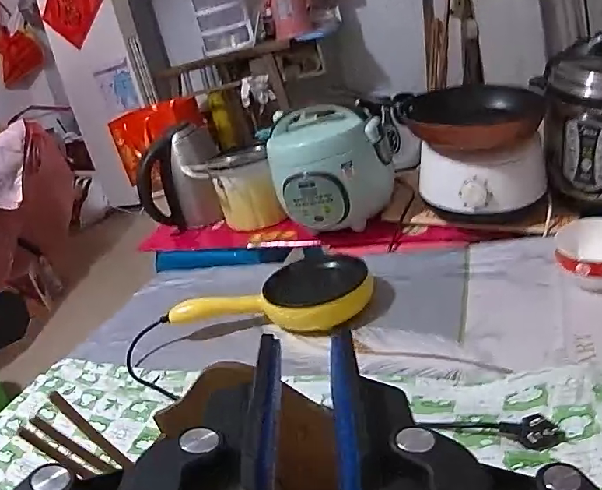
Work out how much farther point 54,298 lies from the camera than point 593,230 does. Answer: 1.38 m.
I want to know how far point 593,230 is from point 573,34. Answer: 1.73 m.
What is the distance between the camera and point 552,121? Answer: 0.70 m.
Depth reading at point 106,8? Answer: 2.02 m.
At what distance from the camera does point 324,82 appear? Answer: 2.09 m.
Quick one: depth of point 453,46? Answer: 2.00 m.
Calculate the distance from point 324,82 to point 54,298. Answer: 1.57 m.
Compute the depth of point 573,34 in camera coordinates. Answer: 1.75 m.
